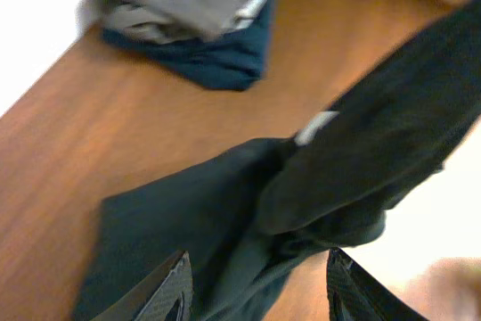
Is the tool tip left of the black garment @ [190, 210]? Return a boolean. False
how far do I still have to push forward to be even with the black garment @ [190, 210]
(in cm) Approximately 23.9cm
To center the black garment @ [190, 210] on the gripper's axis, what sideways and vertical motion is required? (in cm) 9.2cm left, 15.2cm down
